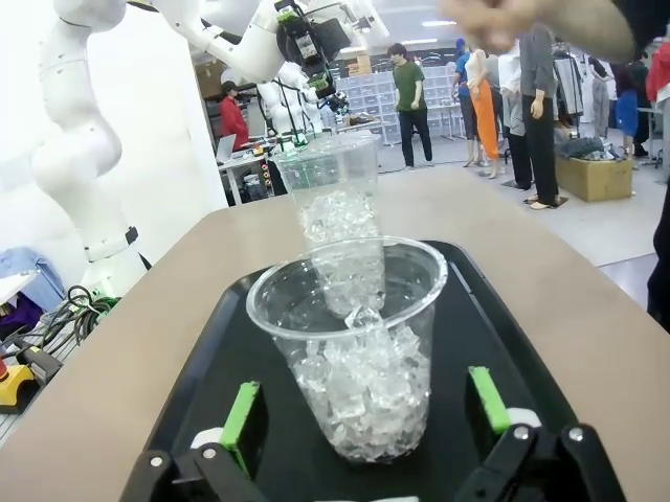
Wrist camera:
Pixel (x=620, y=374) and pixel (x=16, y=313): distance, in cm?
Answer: About 264.7 cm, straight-line.
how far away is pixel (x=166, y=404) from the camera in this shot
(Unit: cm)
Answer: Its depth is about 24.0 cm.
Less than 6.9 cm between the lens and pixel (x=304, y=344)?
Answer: no
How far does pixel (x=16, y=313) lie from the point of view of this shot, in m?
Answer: I'd estimate 1.776 m.
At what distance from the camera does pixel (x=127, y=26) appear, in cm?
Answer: Approximately 137.6 cm.
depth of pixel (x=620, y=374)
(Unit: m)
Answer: 0.178 m, roughly.
